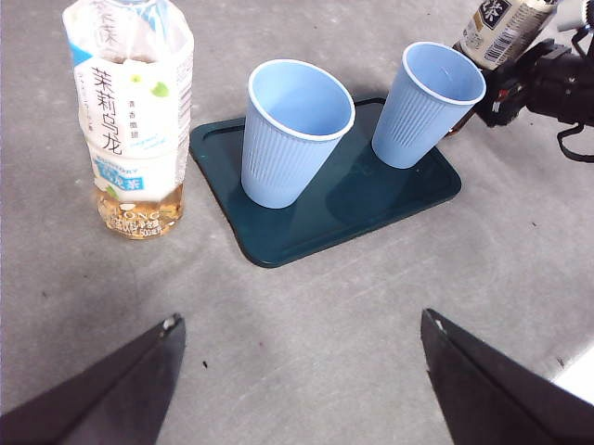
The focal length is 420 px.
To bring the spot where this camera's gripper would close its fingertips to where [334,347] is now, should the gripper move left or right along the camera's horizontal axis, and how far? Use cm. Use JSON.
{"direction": "right", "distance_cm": 2.3}

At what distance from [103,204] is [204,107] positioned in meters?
0.169

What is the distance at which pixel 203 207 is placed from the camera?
1.212 feet

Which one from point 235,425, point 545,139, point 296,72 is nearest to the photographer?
point 235,425

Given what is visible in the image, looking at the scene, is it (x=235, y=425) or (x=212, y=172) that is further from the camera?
(x=212, y=172)

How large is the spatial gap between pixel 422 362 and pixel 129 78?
29.9cm

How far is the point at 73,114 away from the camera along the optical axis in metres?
0.382

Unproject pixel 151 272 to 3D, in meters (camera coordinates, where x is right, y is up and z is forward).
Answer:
(-0.117, -0.038, 0.326)

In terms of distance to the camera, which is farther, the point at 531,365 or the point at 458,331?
the point at 531,365

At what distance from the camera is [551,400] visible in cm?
7.5

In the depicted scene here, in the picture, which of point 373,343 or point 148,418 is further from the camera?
point 373,343

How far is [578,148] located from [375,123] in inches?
12.59

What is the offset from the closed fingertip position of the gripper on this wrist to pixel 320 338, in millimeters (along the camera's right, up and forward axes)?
(12, -63, 213)

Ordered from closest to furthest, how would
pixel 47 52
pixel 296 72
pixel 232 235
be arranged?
pixel 296 72 < pixel 232 235 < pixel 47 52

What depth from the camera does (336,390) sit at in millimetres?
318

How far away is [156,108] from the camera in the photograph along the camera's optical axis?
23.0cm

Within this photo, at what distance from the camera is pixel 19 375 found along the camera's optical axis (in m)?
0.267

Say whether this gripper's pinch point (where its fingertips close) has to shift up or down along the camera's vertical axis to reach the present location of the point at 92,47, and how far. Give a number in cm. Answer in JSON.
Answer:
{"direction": "up", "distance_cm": 11.8}

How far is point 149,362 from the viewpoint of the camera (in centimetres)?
9.9

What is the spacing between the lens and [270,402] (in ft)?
0.987

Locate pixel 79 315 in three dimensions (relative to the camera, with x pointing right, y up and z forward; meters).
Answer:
(-0.157, -0.065, 0.295)

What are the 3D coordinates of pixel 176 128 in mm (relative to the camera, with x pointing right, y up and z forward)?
(-77, 57, 254)

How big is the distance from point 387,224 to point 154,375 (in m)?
0.339

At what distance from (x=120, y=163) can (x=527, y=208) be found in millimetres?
441

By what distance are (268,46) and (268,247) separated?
0.285 meters

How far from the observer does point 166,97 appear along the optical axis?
0.750 ft

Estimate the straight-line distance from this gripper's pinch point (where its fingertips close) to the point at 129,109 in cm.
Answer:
16.6
